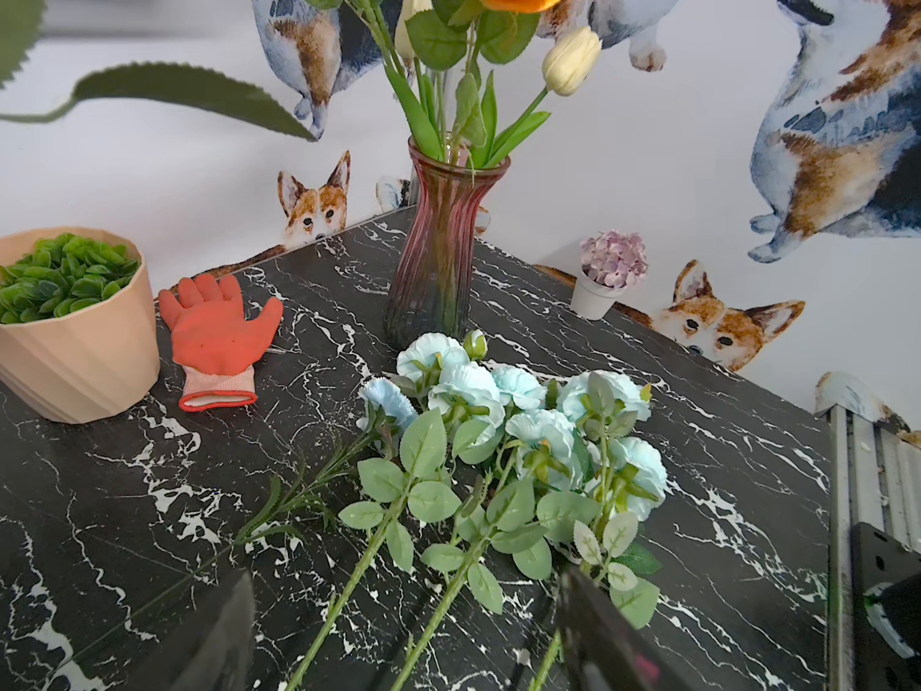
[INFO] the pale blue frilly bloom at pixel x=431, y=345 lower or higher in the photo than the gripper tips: higher
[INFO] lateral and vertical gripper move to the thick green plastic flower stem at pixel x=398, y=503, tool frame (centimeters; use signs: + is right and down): (-0.8, 14.0)
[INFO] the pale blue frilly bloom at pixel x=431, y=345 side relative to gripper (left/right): right
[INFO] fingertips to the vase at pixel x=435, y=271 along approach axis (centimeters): 35.7
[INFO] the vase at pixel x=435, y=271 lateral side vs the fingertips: right
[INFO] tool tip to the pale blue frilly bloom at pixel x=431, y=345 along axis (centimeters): 32.3
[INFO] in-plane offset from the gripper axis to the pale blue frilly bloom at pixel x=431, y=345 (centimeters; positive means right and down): (2.3, 9.2)
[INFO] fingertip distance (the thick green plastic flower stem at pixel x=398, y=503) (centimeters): 21.7
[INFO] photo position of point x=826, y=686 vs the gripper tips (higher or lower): lower
